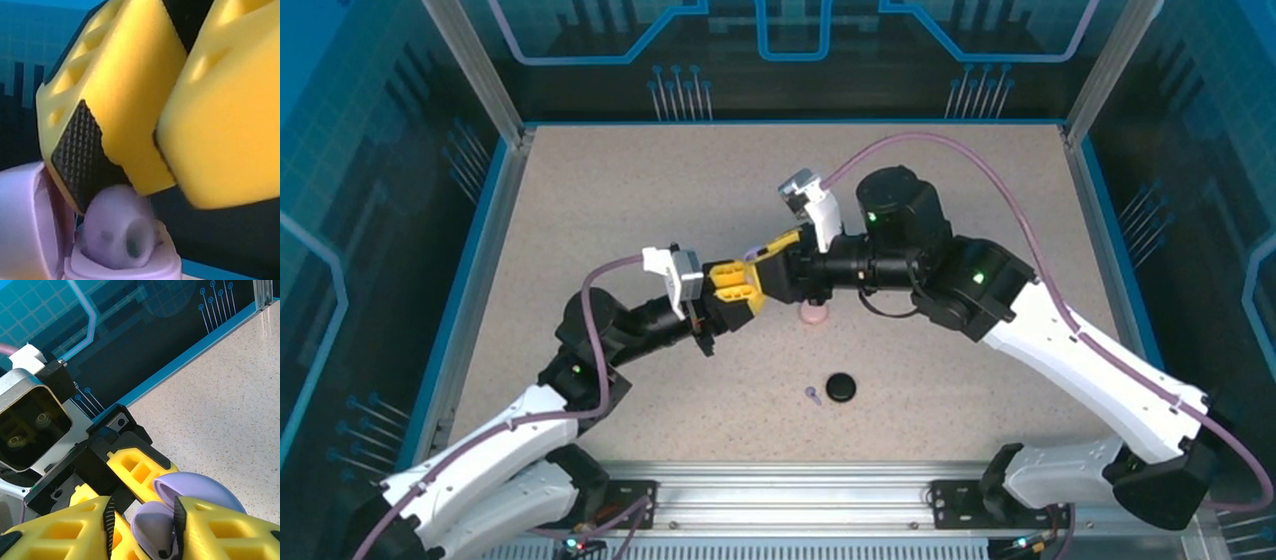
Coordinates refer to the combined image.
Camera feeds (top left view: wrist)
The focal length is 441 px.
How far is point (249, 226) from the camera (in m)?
0.749
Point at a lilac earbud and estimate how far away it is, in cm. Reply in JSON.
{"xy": [118, 224], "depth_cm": 7.1}
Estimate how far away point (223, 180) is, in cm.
6.1
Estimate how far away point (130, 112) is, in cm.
9.8
